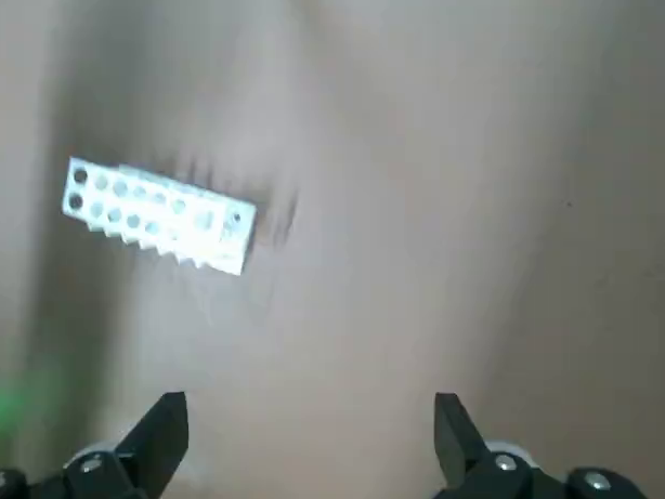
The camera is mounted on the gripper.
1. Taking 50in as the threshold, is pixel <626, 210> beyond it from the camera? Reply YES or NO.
NO.
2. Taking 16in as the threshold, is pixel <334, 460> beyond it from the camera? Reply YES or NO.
YES.
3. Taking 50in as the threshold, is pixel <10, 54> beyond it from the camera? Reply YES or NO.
NO.
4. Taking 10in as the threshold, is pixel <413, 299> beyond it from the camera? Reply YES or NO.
YES.
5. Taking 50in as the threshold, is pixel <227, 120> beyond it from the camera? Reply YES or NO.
NO.
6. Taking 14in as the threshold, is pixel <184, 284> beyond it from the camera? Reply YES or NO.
YES.
